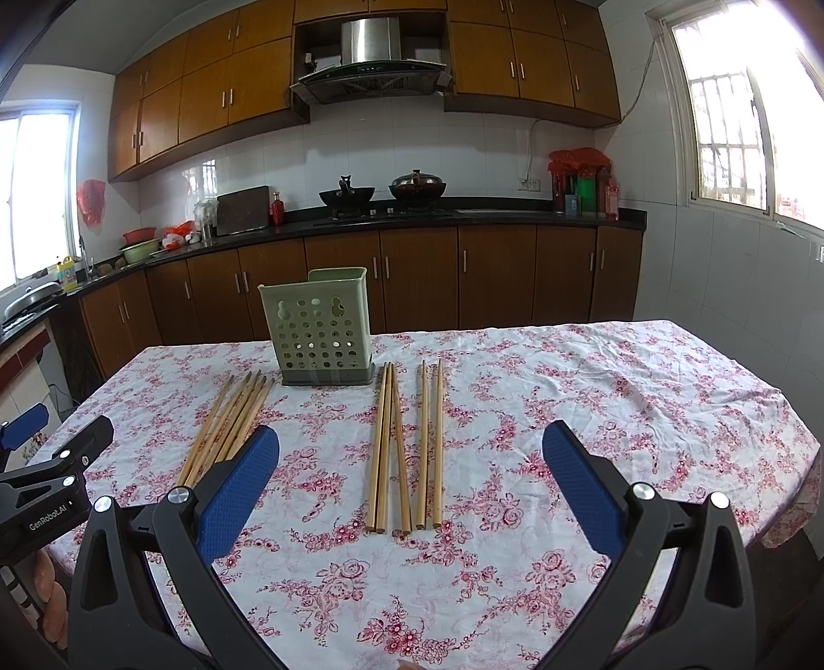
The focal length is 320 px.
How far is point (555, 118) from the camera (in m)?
1.59
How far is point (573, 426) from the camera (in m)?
0.30
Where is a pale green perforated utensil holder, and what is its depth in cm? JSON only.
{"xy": [319, 319], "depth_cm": 37.0}
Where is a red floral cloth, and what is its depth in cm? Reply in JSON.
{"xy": [482, 591], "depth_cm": 15.7}
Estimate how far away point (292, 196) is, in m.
1.85
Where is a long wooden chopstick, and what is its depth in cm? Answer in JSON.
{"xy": [439, 413], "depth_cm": 34.1}
